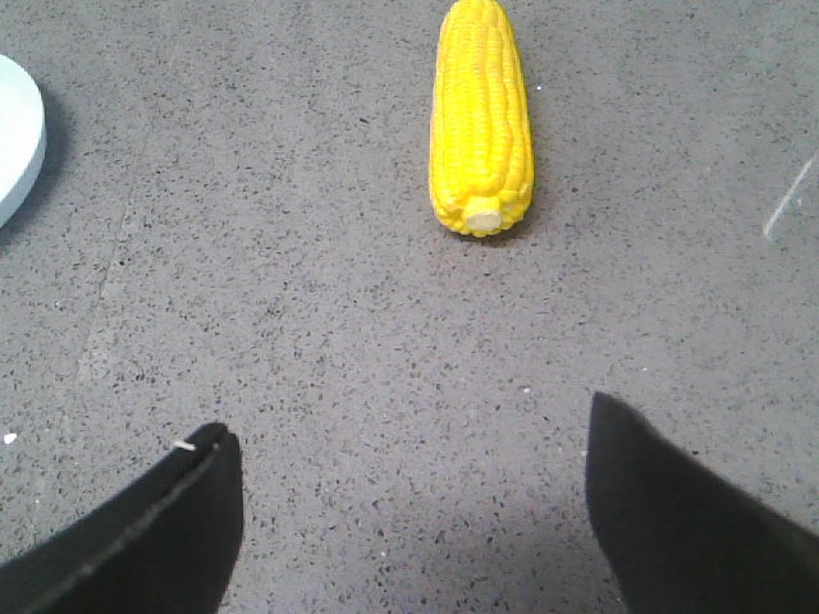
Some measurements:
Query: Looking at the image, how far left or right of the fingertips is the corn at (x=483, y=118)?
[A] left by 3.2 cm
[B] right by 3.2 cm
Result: [B] right by 3.2 cm
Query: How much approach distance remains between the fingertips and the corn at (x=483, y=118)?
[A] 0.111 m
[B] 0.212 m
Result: [B] 0.212 m
